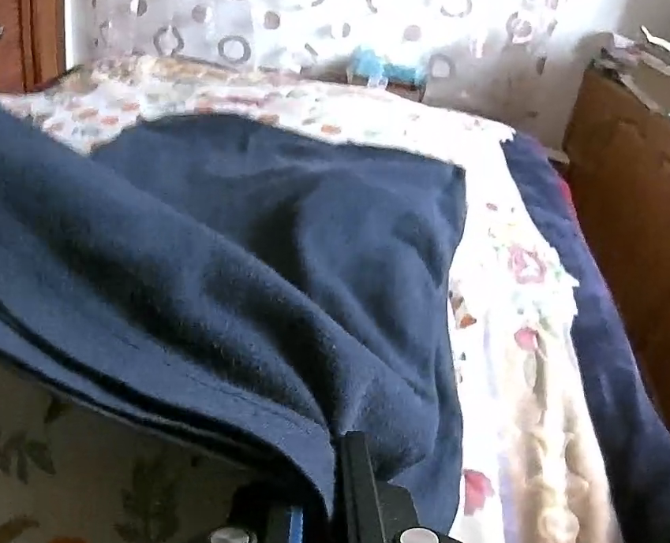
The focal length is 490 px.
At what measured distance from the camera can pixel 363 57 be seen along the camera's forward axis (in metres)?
2.046

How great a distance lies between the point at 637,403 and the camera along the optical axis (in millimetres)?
561

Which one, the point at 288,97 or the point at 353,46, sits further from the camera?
the point at 353,46

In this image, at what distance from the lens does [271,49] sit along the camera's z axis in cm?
211.5

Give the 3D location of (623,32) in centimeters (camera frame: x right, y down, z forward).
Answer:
(125.1, -108.4, 185.9)

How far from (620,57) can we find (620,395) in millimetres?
1773

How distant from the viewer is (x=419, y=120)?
5.009ft

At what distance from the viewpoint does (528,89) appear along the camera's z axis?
2.088m

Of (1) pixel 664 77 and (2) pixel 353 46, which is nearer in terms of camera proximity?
(1) pixel 664 77

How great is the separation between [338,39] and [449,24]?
0.471 m

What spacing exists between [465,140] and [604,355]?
0.938m

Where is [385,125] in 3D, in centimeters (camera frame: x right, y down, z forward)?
(14.4, -41.9, 145.3)

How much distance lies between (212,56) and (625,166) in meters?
1.740

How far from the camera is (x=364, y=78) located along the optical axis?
2003mm

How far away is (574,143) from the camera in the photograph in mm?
2045

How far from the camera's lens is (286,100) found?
1488 mm

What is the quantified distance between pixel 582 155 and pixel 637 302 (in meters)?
0.788

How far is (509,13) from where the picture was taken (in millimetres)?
1906

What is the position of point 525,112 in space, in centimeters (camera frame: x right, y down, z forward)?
(83.9, -72.4, 214.6)

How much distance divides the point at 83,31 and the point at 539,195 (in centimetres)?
212.2
